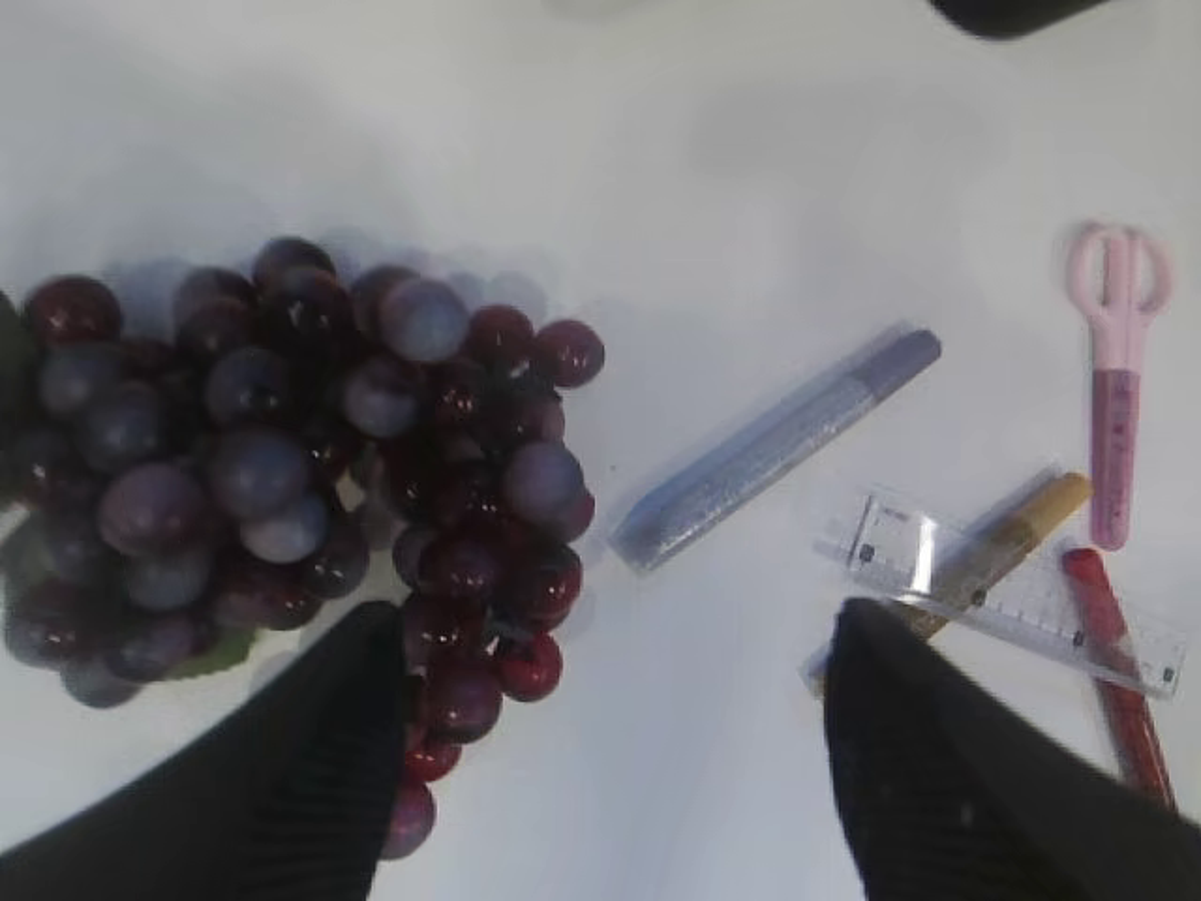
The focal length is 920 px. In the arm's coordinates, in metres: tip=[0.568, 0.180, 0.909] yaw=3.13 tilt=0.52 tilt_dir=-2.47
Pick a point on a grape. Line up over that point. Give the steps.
Grape: at (423, 318)
Spot straight below the gripper: (445, 545)
Offset right in the image ~ -0.008 m
Offset up in the image ~ 0.049 m
Image right, in the arm's axes = (cos(yaw), sin(yaw)) = (cos(3.13), sin(3.13)) = (-1.000, 0.012)
Image up, in the arm's axes = (-sin(yaw), cos(yaw)) = (-0.012, -1.000)
Move = offset right * image right + offset up * image up = -0.008 * (-1.000, 0.012) + 0.049 * (-0.012, -1.000) = (0.007, -0.049) m
Target = tip + move = (0.568, 0.180) + (0.007, -0.049) = (0.575, 0.131) m
Distance to move = sqrt(0.007**2 + (-0.049)**2) = 0.049 m
Lined up before the move (within 0.02 m)? 0.049 >= 0.02, so no
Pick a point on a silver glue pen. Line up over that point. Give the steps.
Silver glue pen: at (798, 427)
Spot straight below the gripper: (445, 545)
Offset right in the image ~ 0.123 m
Offset up in the image ~ 0.022 m
Image right, in the arm's axes = (cos(yaw), sin(yaw)) = (cos(3.13), sin(3.13)) = (-1.000, 0.012)
Image up, in the arm's axes = (-sin(yaw), cos(yaw)) = (-0.012, -1.000)
Move = offset right * image right + offset up * image up = 0.123 * (-1.000, 0.012) + 0.022 * (-0.012, -1.000) = (-0.123, -0.021) m
Target = tip + move = (0.568, 0.180) + (-0.123, -0.021) = (0.445, 0.159) m
Distance to move = sqrt((-0.123)**2 + (-0.021)**2) = 0.125 m
Lined up before the move (within 0.02 m)? 0.125 >= 0.02, so no
